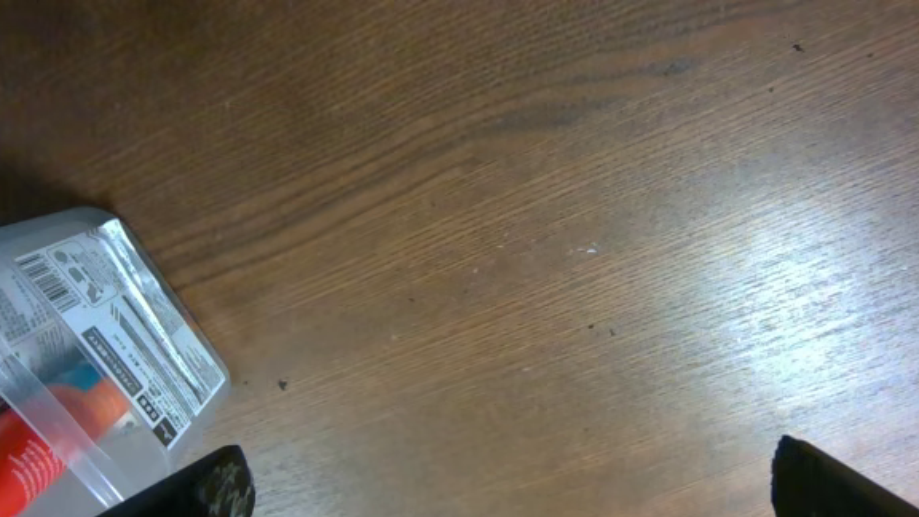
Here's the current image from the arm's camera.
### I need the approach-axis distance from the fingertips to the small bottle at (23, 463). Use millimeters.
Roughly 54 millimeters ahead of the tips.

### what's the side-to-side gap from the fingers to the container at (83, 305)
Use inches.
My estimate is 6.2 inches to the left.

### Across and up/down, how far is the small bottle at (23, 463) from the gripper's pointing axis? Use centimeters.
You'd move 15.1 centimeters to the left and 5.0 centimeters down.

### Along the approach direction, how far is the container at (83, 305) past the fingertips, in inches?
4.1 inches in the pointing direction.

